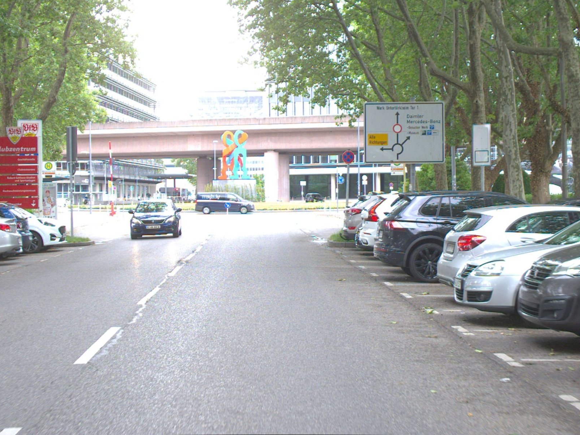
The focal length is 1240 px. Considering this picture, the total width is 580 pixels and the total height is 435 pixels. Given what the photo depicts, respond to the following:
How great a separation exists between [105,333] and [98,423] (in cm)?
541

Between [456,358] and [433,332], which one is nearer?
[456,358]

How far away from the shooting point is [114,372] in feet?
35.3

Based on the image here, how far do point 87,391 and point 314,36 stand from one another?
4437 centimetres

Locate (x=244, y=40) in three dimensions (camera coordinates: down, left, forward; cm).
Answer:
(-707, 183, 4977)

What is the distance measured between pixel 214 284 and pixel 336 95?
109ft

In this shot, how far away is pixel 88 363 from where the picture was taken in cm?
1128

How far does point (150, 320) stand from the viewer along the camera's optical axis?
601 inches

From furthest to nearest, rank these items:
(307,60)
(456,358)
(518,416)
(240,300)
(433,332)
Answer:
(307,60), (240,300), (433,332), (456,358), (518,416)

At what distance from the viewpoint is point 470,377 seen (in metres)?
10.7

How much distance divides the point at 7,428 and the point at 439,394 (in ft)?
11.0

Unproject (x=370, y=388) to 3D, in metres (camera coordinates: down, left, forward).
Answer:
(1.37, -0.65, 10.04)

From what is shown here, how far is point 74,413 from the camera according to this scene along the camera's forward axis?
8.83 meters

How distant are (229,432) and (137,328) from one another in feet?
21.0

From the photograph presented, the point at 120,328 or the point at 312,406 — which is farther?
the point at 120,328

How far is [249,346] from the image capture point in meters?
12.7

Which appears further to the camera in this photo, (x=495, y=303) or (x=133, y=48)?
(x=133, y=48)

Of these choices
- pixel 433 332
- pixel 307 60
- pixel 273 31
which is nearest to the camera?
pixel 433 332

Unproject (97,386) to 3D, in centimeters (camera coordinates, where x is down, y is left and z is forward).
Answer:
(135, 155, 997)

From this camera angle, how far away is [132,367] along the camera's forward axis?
11.1 m

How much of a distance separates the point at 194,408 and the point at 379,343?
14.5ft

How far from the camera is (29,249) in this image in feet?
108

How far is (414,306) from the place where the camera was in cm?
1739
